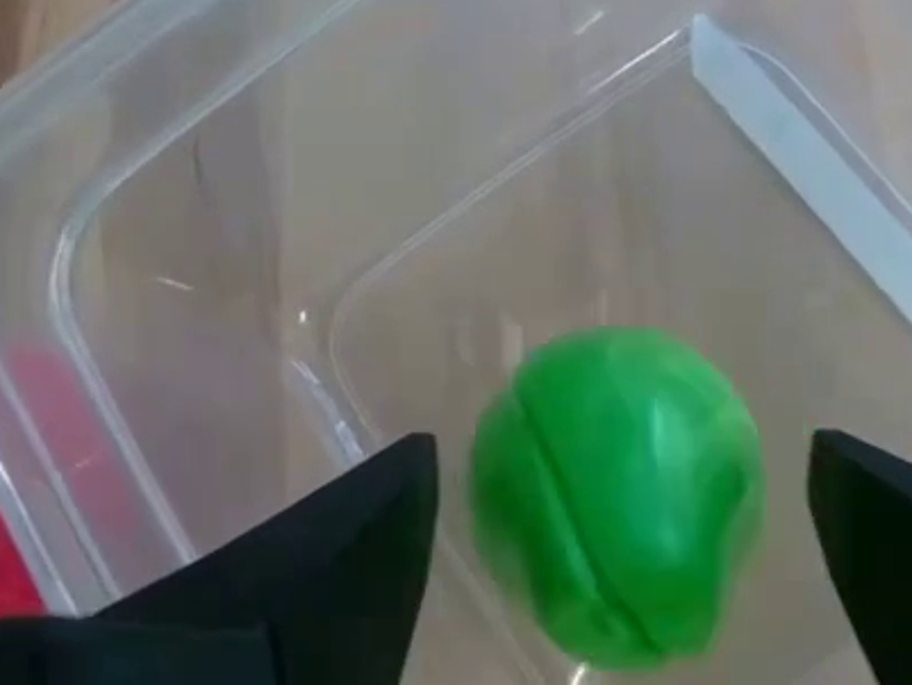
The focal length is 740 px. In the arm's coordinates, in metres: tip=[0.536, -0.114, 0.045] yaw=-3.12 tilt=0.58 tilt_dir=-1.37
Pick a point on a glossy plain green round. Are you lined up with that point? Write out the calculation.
Glossy plain green round: pixel (617, 485)
Where the gripper would land: (631, 461)
Gap right in the image ≈ -0.002 m
Gap up in the image ≈ -0.003 m
Image right, in the arm's axes = (cos(yaw), sin(yaw)) = (cos(-3.12), sin(-3.12)) = (-1.000, -0.022)
Image up, in the arm's axes = (-sin(yaw), cos(yaw)) = (0.022, -1.000)
Move = gap right × image right + gap up × image up = -0.002 × (-1.000, -0.022) + (-0.003) × (0.022, -1.000) = (0.002, 0.003) m
New position = tip + move = (0.536, -0.114) + (0.002, 0.003) = (0.538, -0.111) m
Length of the move = √(0.002² + 0.003²) = 0.004 m
Lined up (within 0.02 m)? 0.004 < 0.02, so yes
